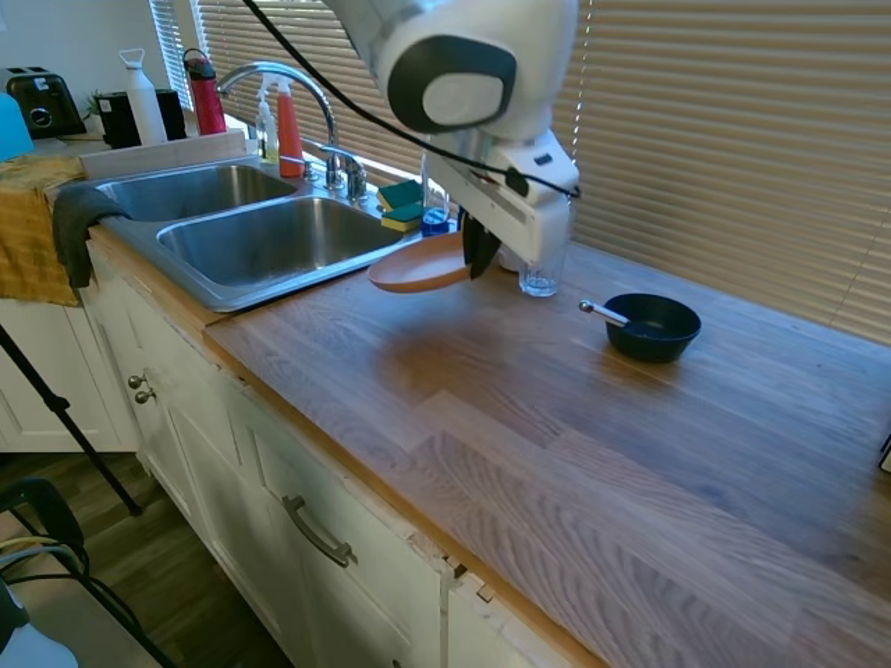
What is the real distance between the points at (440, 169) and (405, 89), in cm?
20.4
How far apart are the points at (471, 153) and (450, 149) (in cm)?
7.7
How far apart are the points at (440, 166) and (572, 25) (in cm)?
22.0
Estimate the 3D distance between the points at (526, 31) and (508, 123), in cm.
8.1
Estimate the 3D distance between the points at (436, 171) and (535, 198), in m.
0.17
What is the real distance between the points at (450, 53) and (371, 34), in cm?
8.8
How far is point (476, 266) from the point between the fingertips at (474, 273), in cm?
3.1
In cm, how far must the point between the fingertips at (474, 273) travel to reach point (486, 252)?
5.4
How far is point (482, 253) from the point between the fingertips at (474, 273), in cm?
5.4
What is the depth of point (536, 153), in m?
0.53
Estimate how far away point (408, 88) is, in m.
0.43
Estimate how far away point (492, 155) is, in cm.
52.7
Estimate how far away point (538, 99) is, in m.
0.49
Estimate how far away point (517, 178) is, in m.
0.52
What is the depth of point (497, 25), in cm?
43.3
